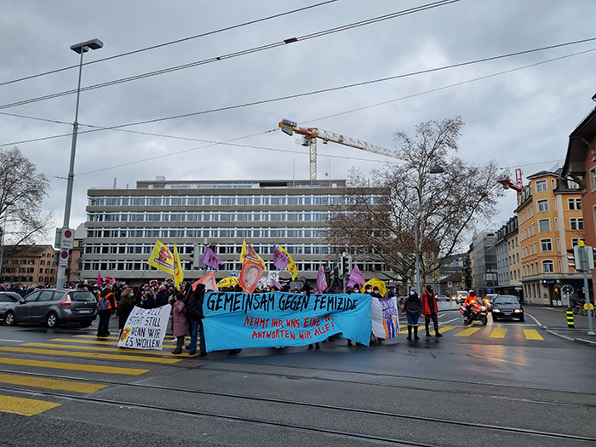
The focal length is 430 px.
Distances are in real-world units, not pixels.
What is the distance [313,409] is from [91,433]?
277cm

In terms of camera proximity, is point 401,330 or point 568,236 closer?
point 401,330

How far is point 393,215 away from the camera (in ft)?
133

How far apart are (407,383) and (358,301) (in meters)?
5.43

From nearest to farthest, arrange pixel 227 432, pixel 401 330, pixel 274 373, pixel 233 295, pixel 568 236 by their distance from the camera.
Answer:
pixel 227 432 → pixel 274 373 → pixel 233 295 → pixel 401 330 → pixel 568 236

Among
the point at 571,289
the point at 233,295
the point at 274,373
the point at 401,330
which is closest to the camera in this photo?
the point at 274,373

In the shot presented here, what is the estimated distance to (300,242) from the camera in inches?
2685

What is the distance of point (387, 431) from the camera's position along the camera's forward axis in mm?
5082

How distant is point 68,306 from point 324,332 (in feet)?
34.9

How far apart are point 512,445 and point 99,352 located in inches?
375

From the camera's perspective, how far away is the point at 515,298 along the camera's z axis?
2523 centimetres

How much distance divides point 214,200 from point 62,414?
66.6 meters

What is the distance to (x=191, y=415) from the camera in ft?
18.4

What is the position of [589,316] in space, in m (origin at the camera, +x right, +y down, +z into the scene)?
(10.79, 3.44, 16.03)

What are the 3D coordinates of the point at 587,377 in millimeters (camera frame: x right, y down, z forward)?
(5517, 2941, 8266)

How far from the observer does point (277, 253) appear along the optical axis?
24234 millimetres

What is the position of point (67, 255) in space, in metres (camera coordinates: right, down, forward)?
(-9.81, 1.34, 18.45)

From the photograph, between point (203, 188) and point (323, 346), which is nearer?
point (323, 346)

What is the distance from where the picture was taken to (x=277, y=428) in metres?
5.17

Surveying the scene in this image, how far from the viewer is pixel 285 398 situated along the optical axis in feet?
21.4

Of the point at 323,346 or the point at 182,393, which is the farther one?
the point at 323,346

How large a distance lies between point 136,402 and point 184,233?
217ft

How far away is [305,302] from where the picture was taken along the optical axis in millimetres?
12375
